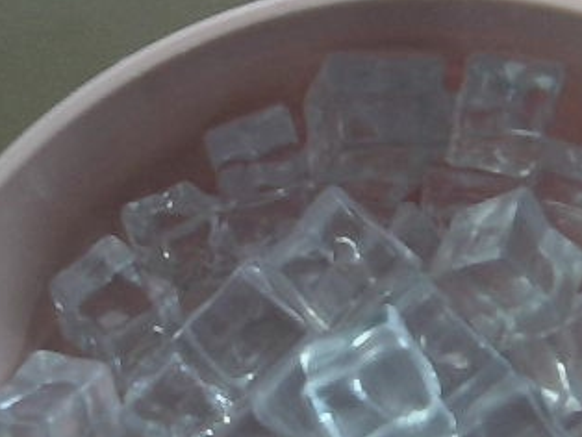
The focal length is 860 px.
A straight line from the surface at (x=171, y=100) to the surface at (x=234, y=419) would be 7.1 centimeters long.
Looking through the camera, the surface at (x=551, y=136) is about 17.7 centimeters away.
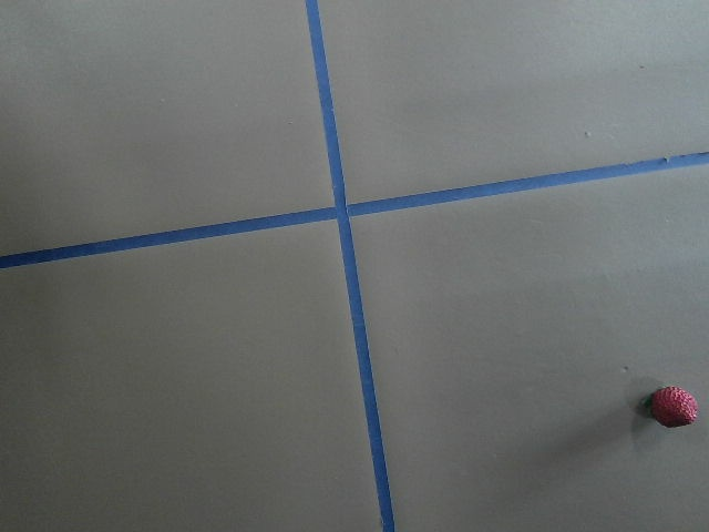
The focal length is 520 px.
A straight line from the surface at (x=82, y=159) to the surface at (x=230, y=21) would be 16.6 centimeters long.
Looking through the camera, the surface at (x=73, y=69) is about 42.5 centimeters away.
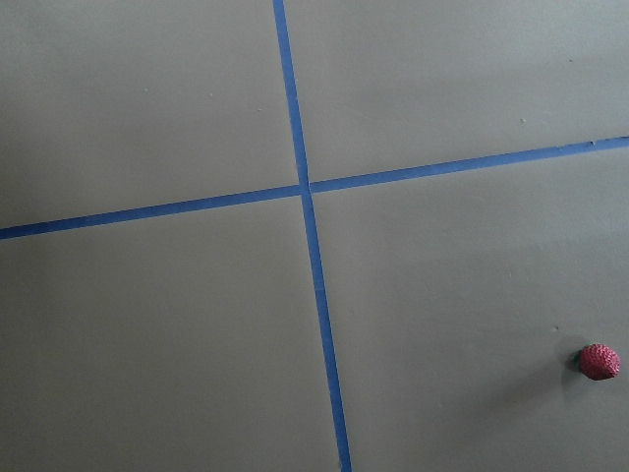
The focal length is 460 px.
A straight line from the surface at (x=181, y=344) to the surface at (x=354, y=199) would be 20.5 centimeters long.
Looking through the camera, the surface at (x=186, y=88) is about 42.2 centimeters away.
